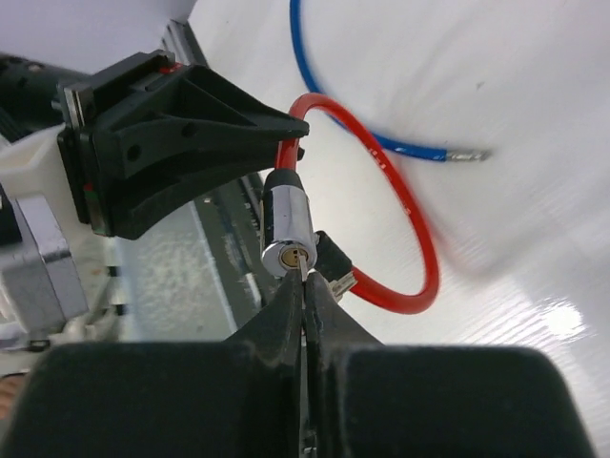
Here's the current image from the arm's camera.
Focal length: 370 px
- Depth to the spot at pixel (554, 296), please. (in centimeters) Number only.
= 26.7
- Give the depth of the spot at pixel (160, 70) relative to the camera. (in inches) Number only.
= 8.3
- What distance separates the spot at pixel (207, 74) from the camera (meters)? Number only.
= 0.224
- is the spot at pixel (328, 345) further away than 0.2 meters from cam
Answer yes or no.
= no
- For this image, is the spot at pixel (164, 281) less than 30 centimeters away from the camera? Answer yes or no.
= no
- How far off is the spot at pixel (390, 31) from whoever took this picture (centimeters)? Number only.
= 37.8
